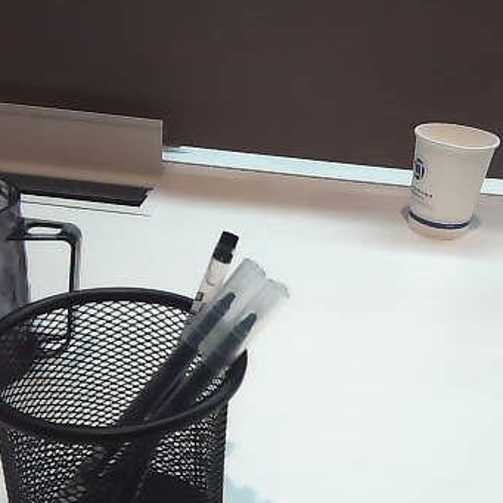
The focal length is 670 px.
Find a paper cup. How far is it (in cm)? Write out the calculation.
Position in the image: (453, 154)
Endpoints: (448, 237), (458, 124)
Span in pixels = √((458 − 448)² + (237 − 124)²) = 113 px
Physical span ≈ 10.3 cm
Distance from the camera = focal length × physical span / span in pixels = 670 × 10.3 / 113 = 61.1 cm
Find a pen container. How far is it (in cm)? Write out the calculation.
Position in the image: (115, 500)
Endpoints: (6, 484), (224, 434)
Span in pixels = √((224 − 6)² + (484 − 434)²) = 224 px
Physical span ≈ 7.3 cm
Distance from the camera = focal length × physical span / span in pixels = 670 × 7.3 / 224 = 21.8 cm
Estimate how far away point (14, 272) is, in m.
0.34
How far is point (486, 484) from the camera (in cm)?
33.3
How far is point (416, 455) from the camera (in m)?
0.35
